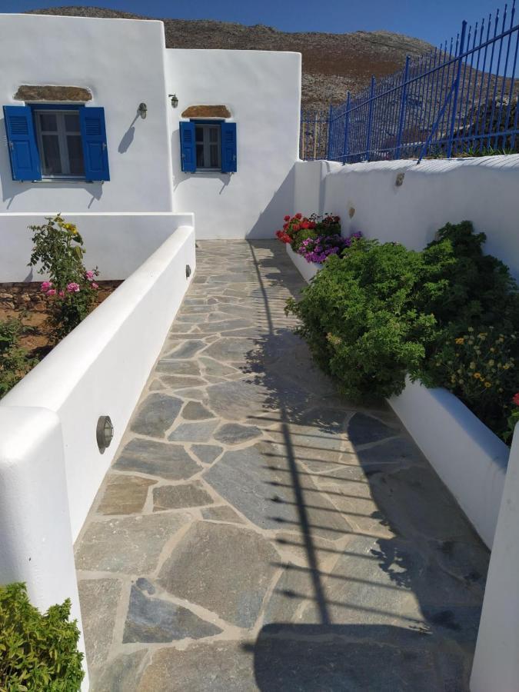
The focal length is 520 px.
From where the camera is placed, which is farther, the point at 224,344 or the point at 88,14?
the point at 88,14

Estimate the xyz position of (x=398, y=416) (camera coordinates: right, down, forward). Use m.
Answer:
(1.13, 0.57, 4.19)

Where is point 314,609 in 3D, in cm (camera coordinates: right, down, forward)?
(26, 124, 244)

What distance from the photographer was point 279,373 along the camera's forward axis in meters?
5.08

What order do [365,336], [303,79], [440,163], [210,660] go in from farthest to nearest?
[303,79] → [440,163] → [365,336] → [210,660]

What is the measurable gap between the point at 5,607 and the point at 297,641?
1.28 meters

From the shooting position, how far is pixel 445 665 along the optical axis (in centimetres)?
215

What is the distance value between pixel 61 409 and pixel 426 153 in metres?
4.85

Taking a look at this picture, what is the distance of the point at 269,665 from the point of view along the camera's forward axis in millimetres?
2160

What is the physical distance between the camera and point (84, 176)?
10898mm

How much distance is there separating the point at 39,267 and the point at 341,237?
4.84 metres

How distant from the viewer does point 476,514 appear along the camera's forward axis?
292 cm

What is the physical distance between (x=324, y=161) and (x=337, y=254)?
8.09ft

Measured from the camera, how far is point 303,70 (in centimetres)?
4047

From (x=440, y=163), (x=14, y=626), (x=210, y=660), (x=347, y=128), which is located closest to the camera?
(x=14, y=626)

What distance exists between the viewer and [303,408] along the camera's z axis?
4.35 meters

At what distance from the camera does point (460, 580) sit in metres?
2.59

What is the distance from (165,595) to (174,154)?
36.1ft

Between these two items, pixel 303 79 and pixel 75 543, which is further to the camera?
pixel 303 79

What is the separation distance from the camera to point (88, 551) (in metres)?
2.75

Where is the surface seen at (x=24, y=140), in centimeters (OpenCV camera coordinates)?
(-465, -407, 1025)

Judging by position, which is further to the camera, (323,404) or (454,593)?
(323,404)

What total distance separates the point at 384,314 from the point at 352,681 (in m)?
2.55
